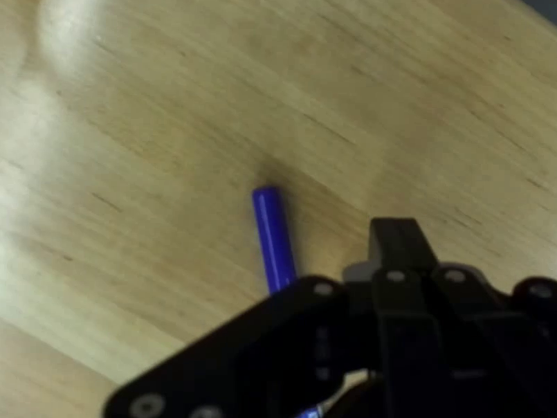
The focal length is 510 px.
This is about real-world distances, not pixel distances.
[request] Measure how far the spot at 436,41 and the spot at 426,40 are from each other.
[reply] roughly 0.4 centimetres
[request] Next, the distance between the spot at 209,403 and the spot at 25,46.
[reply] roughly 15.3 centimetres
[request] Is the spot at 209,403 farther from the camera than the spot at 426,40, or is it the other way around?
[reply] the spot at 426,40
